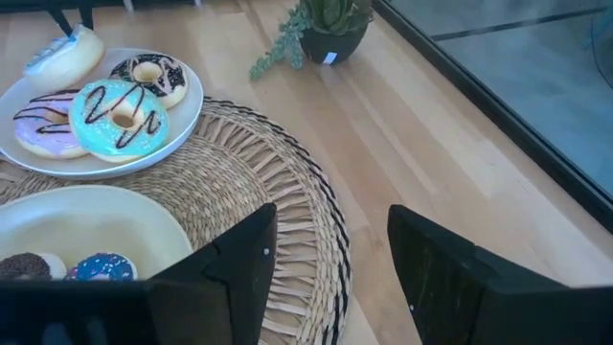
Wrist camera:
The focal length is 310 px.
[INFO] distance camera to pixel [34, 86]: 322 mm
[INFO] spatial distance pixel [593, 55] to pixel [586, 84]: 501 mm
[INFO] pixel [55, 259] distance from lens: 229 mm
